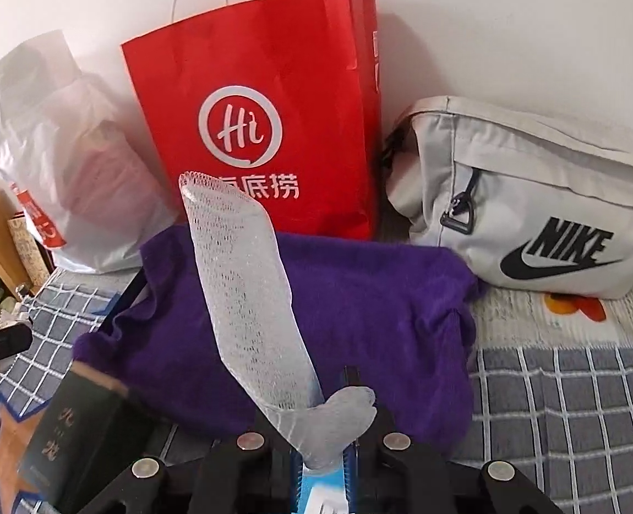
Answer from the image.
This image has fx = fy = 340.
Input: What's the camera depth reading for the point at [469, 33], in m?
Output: Depth: 0.285 m.
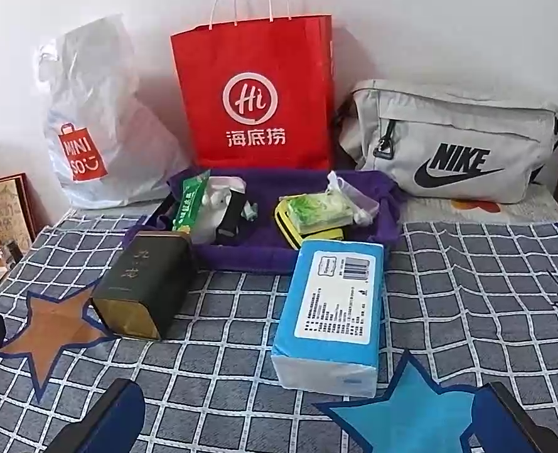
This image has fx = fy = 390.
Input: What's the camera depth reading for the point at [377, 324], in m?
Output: Depth: 0.322 m.
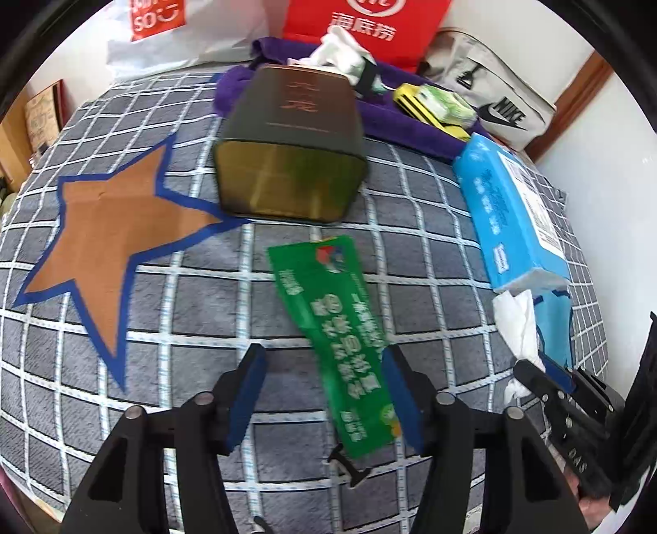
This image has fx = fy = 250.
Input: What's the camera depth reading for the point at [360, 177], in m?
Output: Depth: 0.123 m.
